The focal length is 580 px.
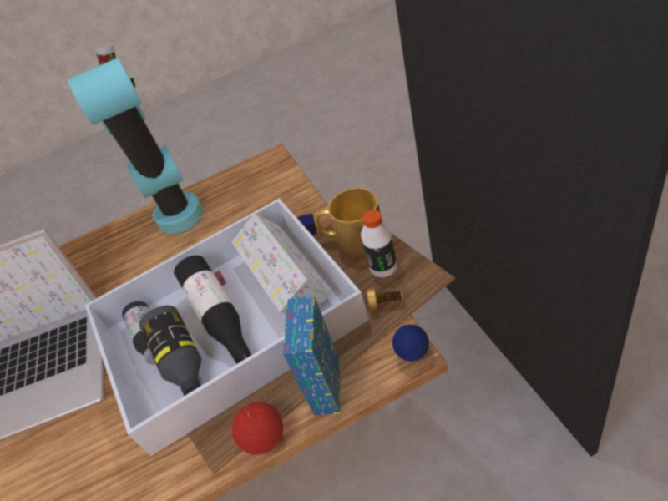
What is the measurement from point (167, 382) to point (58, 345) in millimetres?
257

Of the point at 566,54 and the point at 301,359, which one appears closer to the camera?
the point at 301,359

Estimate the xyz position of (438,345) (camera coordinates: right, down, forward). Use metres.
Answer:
(0.318, 0.287, 1.772)

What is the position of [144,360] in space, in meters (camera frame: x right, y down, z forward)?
(-0.329, 0.191, 1.017)

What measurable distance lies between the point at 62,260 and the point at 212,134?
6.261 ft

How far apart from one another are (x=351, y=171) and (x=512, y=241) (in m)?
1.205

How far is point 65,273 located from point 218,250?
0.273m

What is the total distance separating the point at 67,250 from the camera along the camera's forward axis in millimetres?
1282

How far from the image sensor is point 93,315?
1.027 m

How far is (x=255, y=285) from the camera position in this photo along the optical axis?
108.1 cm

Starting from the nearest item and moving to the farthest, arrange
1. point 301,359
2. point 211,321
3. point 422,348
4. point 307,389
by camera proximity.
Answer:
point 301,359, point 307,389, point 422,348, point 211,321

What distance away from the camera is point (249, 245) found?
104.9cm

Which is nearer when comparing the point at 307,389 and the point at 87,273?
the point at 307,389

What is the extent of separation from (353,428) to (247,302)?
2.459 feet

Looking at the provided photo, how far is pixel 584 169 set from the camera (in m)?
0.948

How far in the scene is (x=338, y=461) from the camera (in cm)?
159.3

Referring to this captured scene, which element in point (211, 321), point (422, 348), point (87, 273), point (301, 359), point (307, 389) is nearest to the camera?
point (301, 359)

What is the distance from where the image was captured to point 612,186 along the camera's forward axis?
90.2 centimetres

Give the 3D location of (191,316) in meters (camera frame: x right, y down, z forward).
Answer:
(-0.259, 0.121, 1.062)

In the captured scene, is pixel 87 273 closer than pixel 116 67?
No

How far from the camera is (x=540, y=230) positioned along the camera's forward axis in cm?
116.8

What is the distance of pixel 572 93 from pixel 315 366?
56.3 cm

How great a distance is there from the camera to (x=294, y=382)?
924mm
